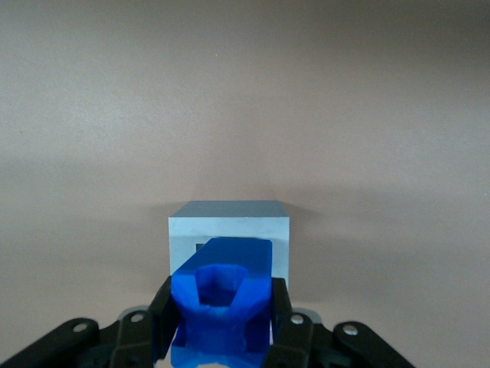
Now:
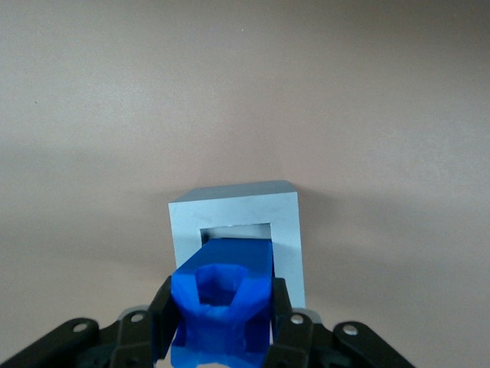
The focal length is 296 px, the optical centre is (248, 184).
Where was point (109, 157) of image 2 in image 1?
[104, 172]
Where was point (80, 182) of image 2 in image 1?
[78, 197]
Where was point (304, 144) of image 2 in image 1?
[289, 155]
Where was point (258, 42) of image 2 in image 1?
[242, 60]
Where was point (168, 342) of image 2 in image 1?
on the gripper
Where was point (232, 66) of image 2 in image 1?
[219, 83]
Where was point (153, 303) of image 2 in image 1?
on the gripper
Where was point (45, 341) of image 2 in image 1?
on the gripper
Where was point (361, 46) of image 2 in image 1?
[340, 61]
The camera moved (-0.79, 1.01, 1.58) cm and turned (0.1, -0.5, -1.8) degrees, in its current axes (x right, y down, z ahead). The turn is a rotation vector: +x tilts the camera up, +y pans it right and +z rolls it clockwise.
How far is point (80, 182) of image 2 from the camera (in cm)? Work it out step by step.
Same point in image 1: (78, 197)
Lens distortion: small
Corrected for the turn = (78, 197) rotated by (-0.1, 0.5, 1.8) degrees = (81, 192)
Parallax in y = 192 - 182 = 10 px
Pixels from centre = 192 - 184 = 8 px
Depth = (focal length · move down - pixels from centre · move ahead) / parallax = (296 · 1.01 - 8 · 1.58) / 10 = (298.96 - 12.64) / 10 = 286.32 / 10 = 28.6 cm
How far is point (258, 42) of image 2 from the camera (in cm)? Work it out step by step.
Same point in image 1: (242, 60)
Lens distortion: small
Corrected for the turn = (242, 60) rotated by (-0.1, 0.5, 1.8) degrees = (248, 61)
Parallax in y = 61 - 42 = 19 px
Pixels from centre = 61 - 184 = -123 px
Depth = (focal length · move down - pixels from centre · move ahead) / parallax = (296 · 1.01 - (-123) · 1.58) / 19 = (298.96 - (-194.34)) / 19 = 493.3 / 19 = 26.0 cm
